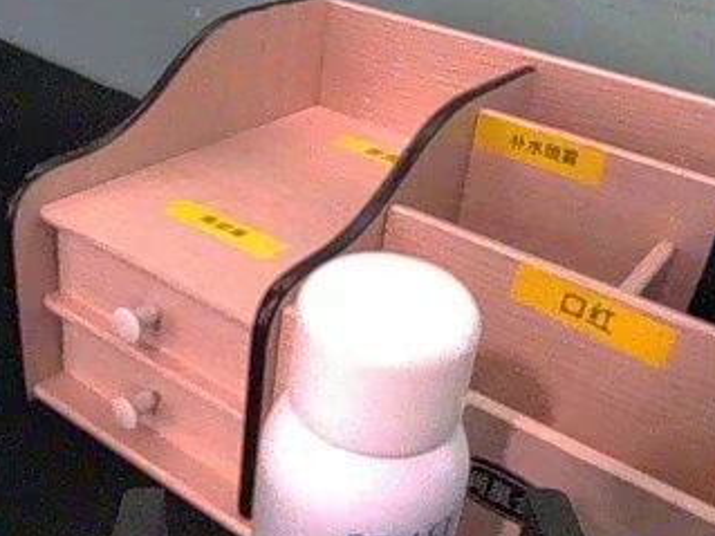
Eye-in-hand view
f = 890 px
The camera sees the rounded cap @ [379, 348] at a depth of 16.0 cm.
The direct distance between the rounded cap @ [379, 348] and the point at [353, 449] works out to 2.2 cm.
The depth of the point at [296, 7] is 39.6 cm.
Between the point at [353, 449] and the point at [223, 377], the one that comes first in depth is the point at [353, 449].
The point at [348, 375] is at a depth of 16.2 cm.
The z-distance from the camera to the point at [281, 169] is 36.6 cm.
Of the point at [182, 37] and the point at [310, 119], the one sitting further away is the point at [182, 37].
